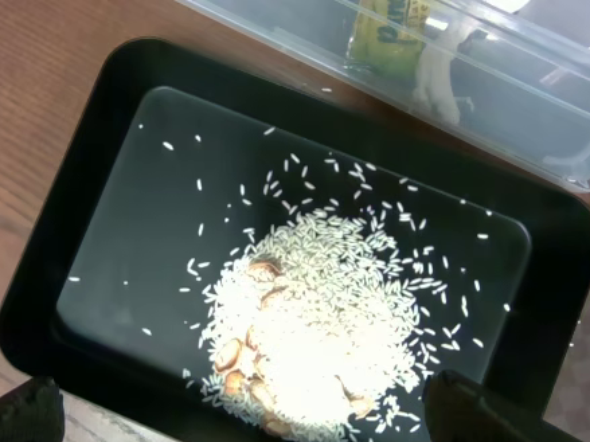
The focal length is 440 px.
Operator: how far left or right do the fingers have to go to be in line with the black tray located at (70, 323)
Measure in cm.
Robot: left by 10.1 centimetres
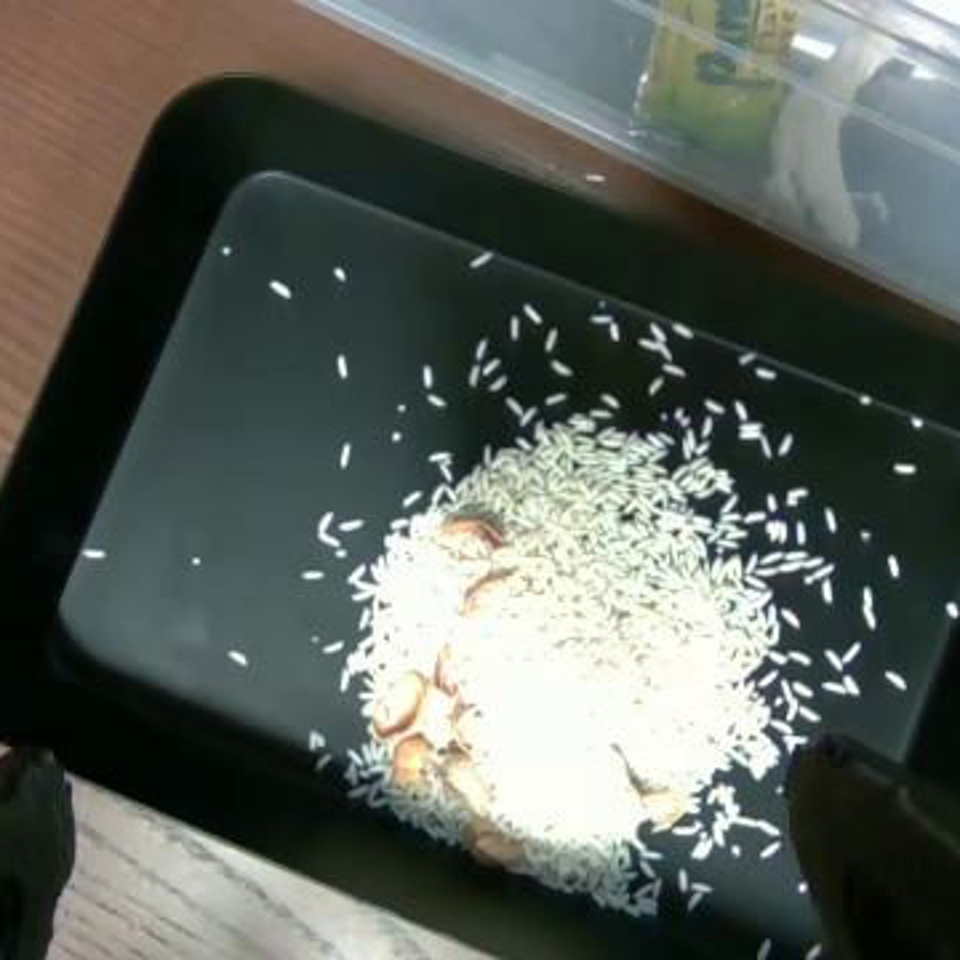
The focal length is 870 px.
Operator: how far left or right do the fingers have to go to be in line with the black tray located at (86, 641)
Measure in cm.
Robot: left by 10.1 centimetres
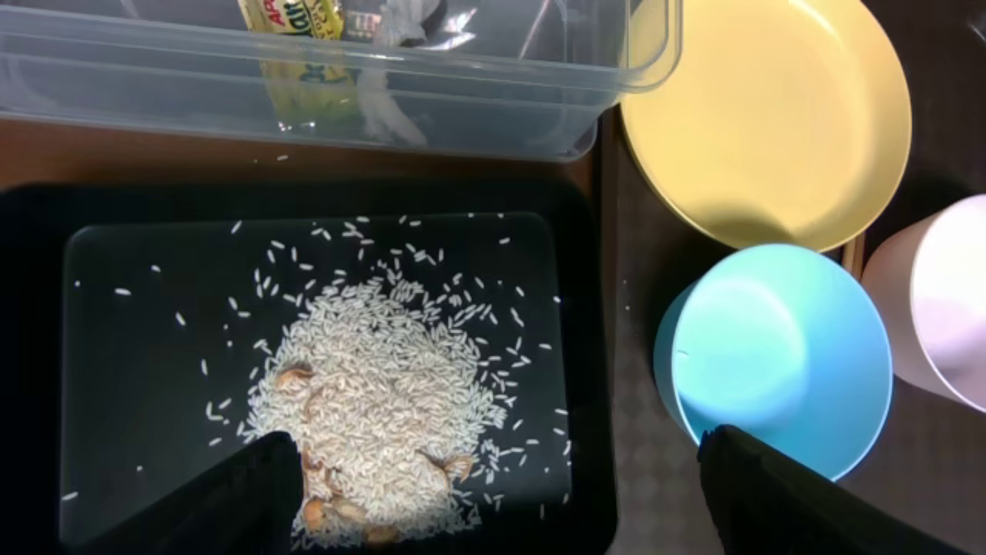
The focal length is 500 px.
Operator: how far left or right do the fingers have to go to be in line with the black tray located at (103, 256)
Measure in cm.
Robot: left by 19.4 centimetres
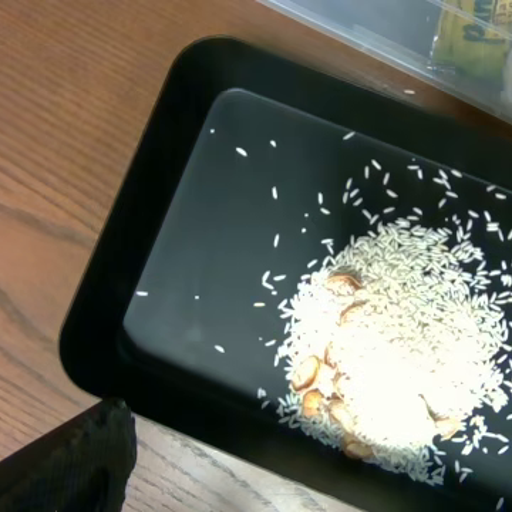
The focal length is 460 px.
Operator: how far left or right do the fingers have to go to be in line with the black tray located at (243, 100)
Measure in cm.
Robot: left by 4.4 centimetres
